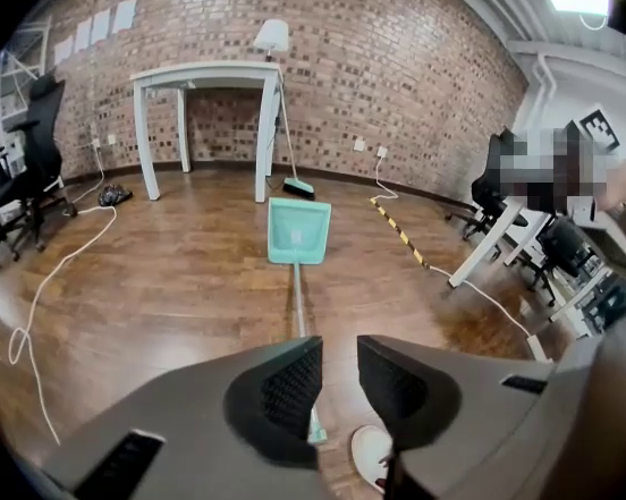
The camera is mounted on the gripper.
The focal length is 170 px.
Is it pixel (443, 210) or the dustpan at (297, 230) that's farther from the camera? Reply in plain English. Answer: Farther: pixel (443, 210)
Depth-wise, which is further back, the handle at (298, 304) or pixel (382, 226)? Reply in plain English. Answer: Pixel (382, 226), by depth.
Could you figure out which of pixel (273, 189) and pixel (390, 304) is farther away? Reply in plain English. Answer: Farther: pixel (273, 189)
So how far away from us is pixel (259, 229) in this picture? (Unit: centimetres) Reply in plain English. Answer: About 80.5cm from the camera.
If you stretched a string from the handle at (298, 304) straight to the dustpan at (297, 230), how long would it be? (Unit: centimetres) Reply in plain English. Answer: Roughly 30.3cm in a straight line.
Give me the range from the camera to pixel (336, 192). (Unit: centimetres) Reply in plain English. Answer: Estimated at 133.1cm.
What is the distance between the camera and pixel (238, 181)? (Unit: centimetres) Reply in plain English. Answer: I'd estimate 116.0cm.
